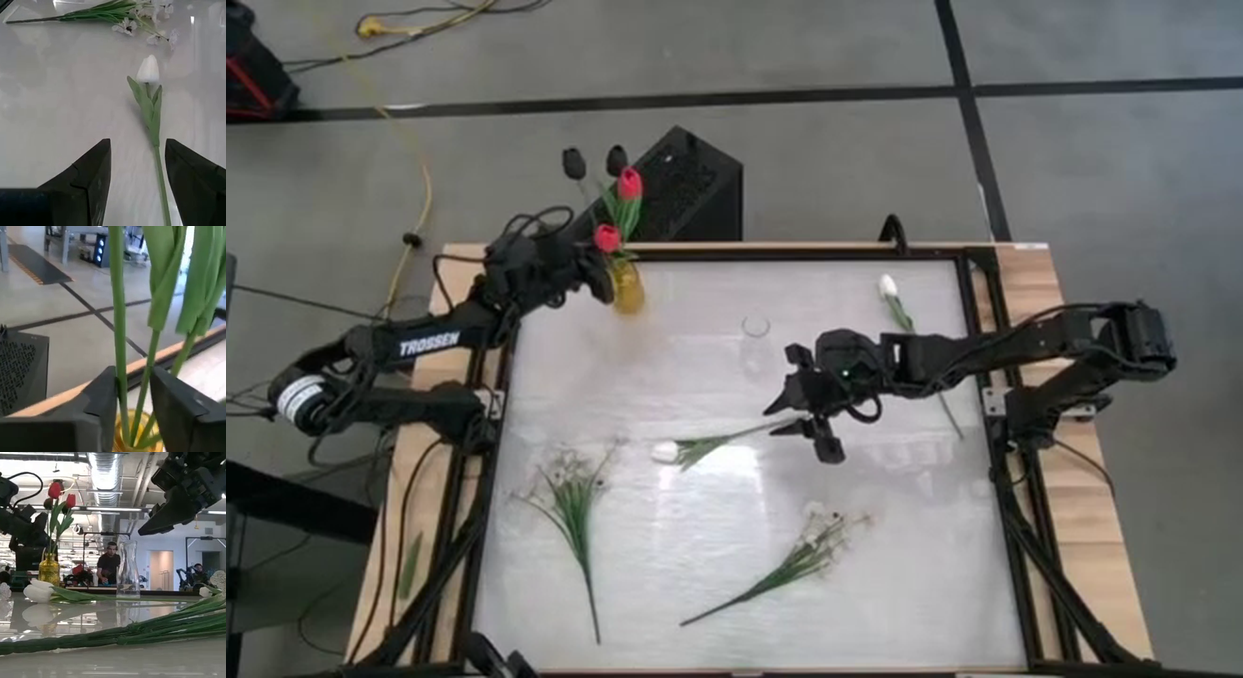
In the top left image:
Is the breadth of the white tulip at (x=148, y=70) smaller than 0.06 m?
Yep
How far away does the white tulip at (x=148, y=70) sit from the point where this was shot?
Around 0.278 m
